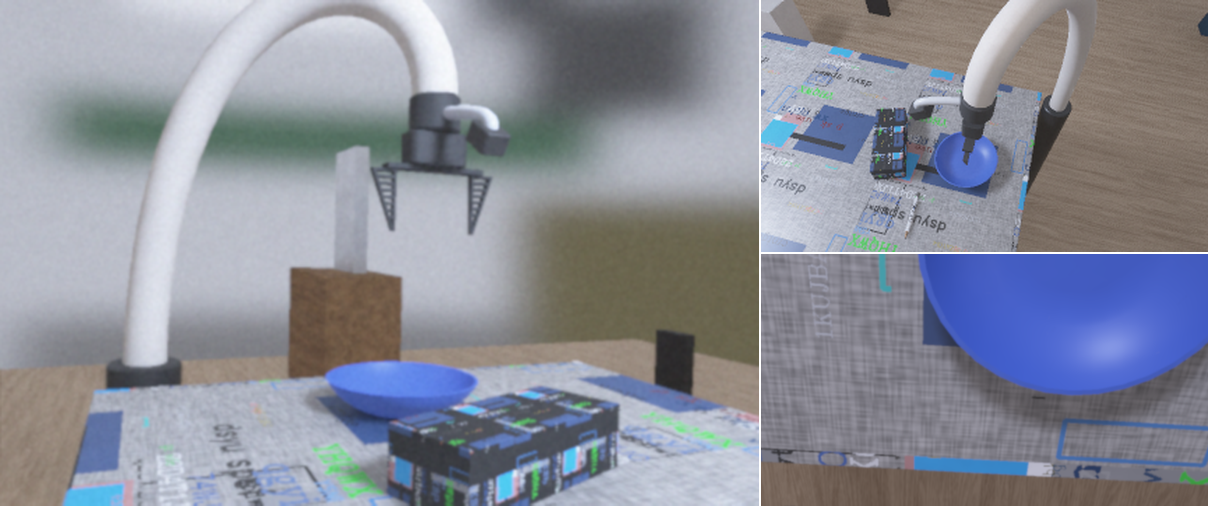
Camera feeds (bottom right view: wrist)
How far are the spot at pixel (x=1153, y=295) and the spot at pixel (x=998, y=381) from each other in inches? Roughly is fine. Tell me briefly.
Estimated: 4 inches.

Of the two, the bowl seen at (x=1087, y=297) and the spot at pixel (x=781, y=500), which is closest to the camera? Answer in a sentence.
I'd say the bowl seen at (x=1087, y=297).

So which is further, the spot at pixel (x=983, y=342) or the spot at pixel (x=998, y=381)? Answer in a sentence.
The spot at pixel (x=998, y=381) is further away.

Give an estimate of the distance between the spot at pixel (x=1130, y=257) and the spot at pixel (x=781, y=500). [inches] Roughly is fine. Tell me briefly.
About 56 inches apart.

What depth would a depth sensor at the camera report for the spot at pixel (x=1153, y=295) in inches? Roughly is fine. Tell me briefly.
11 inches or so.

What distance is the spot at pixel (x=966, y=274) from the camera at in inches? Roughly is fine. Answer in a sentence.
The camera is 11 inches from the spot at pixel (x=966, y=274).

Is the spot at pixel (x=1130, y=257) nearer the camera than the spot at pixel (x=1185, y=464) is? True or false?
true

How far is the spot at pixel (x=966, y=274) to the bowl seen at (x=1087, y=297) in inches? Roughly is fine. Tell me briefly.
About 3 inches.

